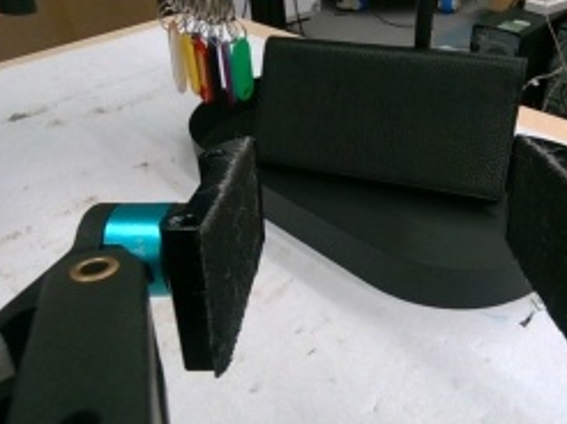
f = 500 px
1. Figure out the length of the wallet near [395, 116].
182 mm.
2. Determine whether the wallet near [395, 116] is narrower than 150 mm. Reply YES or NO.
YES.
